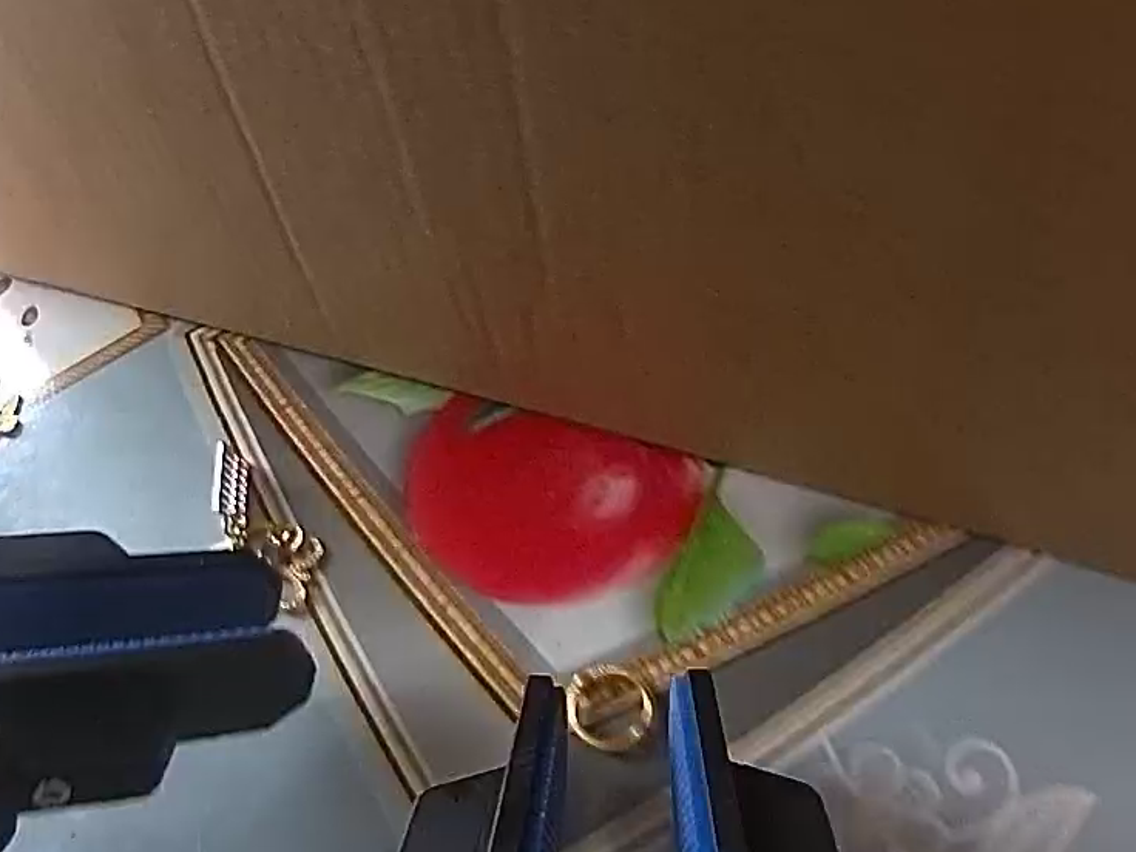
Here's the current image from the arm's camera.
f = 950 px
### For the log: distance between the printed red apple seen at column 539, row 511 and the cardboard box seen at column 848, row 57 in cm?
9.1 centimetres

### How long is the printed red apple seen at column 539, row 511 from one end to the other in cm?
4.7 centimetres

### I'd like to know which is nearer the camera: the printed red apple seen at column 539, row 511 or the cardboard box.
the cardboard box

